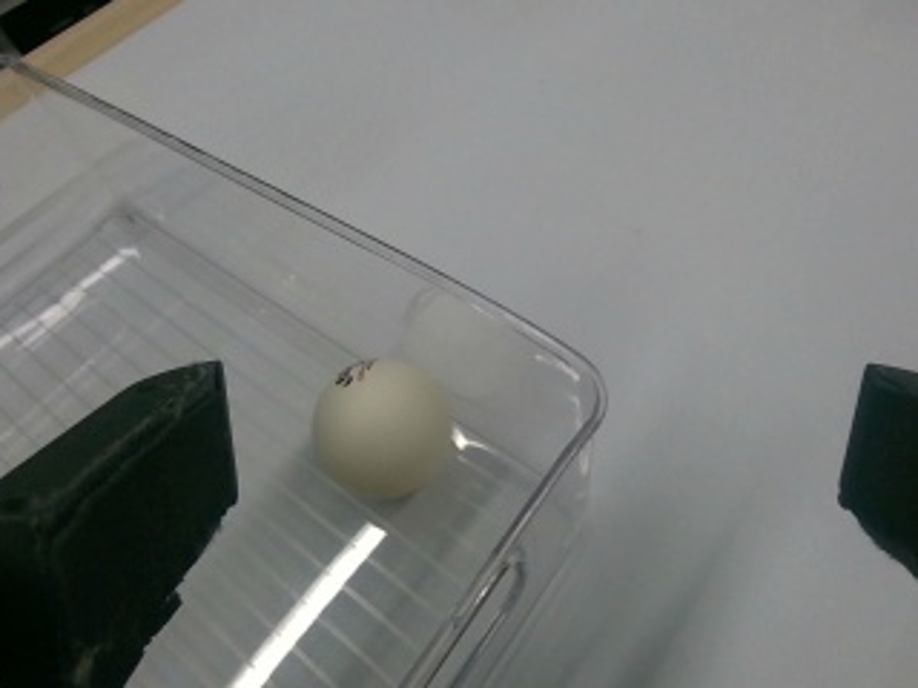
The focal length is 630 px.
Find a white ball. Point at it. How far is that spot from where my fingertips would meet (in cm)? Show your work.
Where the fingertips would meet: at (535, 385), depth ~ 11.4 cm
White ball: at (382, 419), depth ~ 17.0 cm
Forward = object depth - fingertip depth = 17.0 - 11.4 = 5.6 cm
Right of the fingertips ~ -3.7 cm
Down from the fingertips ~ 1.3 cm
Distance = sqrt(forward**2 + right**2 + down**2) = sqrt(5.6**2 + (-3.7)**2 + 1.3**2) = 6.8 cm
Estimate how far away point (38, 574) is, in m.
0.055
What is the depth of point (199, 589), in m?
0.195
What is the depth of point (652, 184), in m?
0.266
